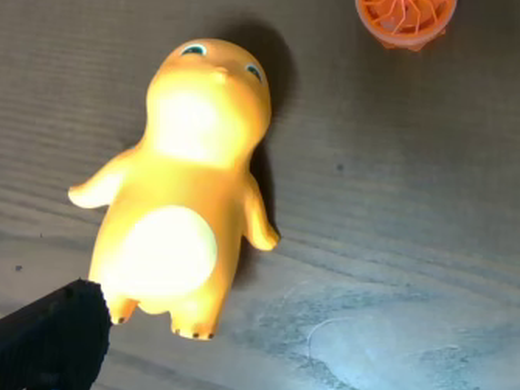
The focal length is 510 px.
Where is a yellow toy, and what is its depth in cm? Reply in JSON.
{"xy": [176, 187], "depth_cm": 22.6}
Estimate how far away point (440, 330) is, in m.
0.258
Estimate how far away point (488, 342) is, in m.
0.254
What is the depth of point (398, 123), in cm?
27.2
